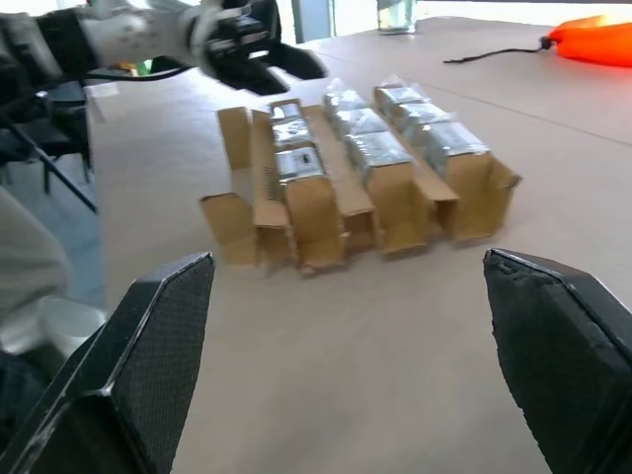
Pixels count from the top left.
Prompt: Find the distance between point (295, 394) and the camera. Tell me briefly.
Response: Close to 15.5 cm.

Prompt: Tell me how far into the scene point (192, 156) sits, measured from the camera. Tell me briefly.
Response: It's about 35.8 cm away.

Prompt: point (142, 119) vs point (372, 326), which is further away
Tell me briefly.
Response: Point (142, 119) is further.

